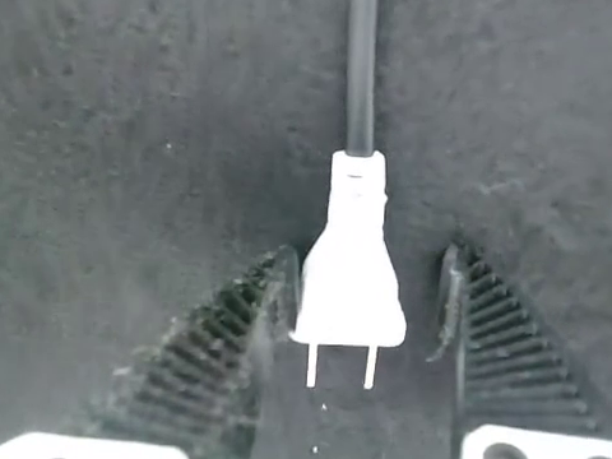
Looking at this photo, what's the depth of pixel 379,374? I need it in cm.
about 13.6 centimeters

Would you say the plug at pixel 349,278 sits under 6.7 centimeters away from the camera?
nope

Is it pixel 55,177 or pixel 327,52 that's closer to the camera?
pixel 327,52

